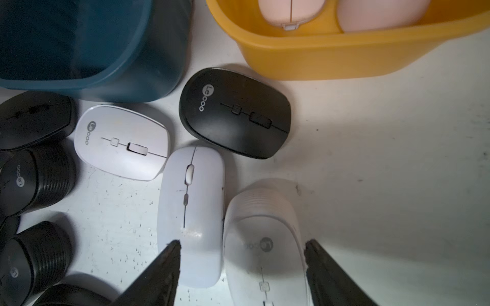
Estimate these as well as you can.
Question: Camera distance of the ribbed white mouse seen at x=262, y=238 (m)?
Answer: The depth is 0.117 m.

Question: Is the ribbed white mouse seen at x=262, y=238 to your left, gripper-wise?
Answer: No.

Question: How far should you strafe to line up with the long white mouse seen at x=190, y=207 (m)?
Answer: Close to 0.042 m to the left.

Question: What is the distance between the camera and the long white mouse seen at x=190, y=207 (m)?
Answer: Looks like 0.135 m.

